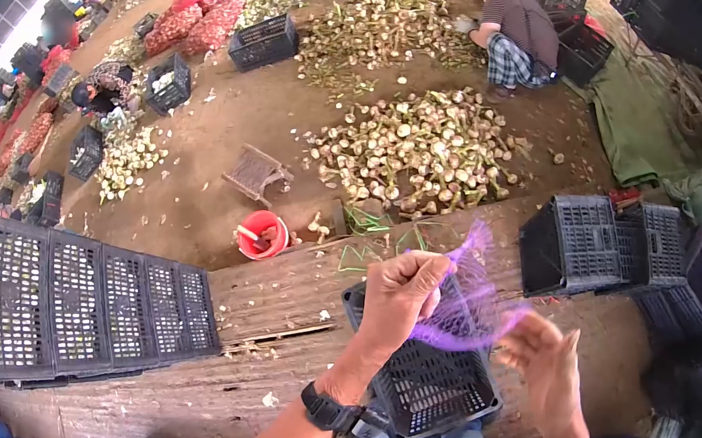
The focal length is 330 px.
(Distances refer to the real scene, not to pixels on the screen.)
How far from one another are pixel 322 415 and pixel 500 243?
3.943 ft

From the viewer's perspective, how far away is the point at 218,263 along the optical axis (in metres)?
1.747

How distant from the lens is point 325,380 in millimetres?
332

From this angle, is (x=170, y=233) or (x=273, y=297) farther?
(x=170, y=233)

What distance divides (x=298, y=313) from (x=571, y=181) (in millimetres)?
1507

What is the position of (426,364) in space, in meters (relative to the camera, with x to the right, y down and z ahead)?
(0.238, 0.447, 0.936)

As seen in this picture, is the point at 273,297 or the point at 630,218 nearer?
the point at 630,218

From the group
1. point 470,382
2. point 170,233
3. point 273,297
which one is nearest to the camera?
point 470,382

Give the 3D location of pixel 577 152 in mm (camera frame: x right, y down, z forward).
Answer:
(1254, -422, 1528)

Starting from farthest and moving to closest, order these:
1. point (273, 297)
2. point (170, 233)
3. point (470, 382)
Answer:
1. point (170, 233)
2. point (273, 297)
3. point (470, 382)

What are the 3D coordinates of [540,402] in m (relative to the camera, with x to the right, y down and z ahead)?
(0.216, 0.198, 0.285)

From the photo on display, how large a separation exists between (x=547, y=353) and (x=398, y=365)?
0.704 m

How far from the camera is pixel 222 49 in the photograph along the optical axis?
7.814 ft

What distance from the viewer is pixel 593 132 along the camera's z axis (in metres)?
1.558

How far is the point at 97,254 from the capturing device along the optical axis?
0.891 metres

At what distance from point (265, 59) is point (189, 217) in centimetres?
119.7

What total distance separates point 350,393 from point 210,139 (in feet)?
6.643

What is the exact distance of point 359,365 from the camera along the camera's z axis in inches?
12.75

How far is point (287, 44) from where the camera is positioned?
6.685ft

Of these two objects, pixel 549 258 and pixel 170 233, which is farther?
pixel 170 233

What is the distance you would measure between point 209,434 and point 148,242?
1.214 meters

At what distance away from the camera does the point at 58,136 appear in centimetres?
274.1

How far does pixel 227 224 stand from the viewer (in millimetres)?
1760
